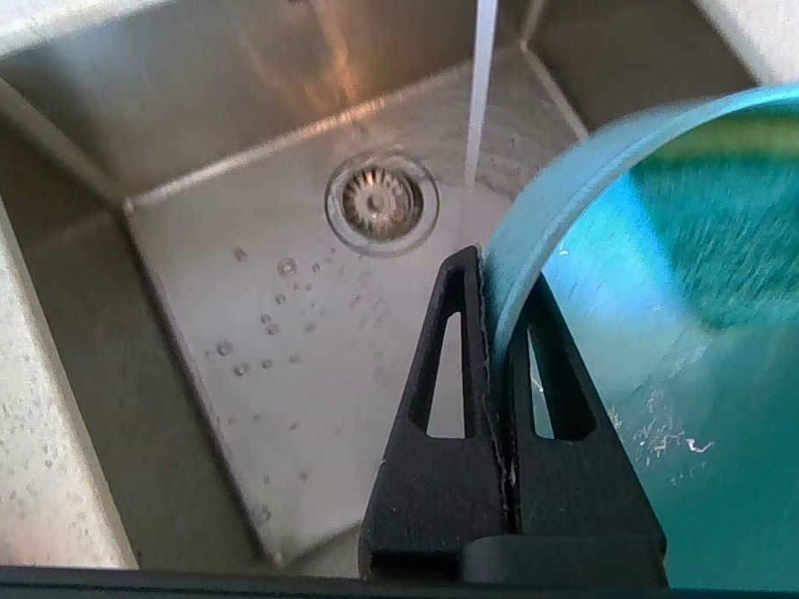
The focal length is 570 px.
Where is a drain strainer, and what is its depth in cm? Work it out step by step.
Location: (382, 196)
Opposite edges: (325, 203), (438, 203)
Size in pixels = 438 − 325 = 113 px
True size ≈ 12.0 cm
Depth = focal length × true size ÷ size in pixels = 570 × 12.0 ÷ 113 = 60.5 cm
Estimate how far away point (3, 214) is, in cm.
33.4
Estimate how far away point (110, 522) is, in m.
0.289
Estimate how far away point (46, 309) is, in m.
0.330
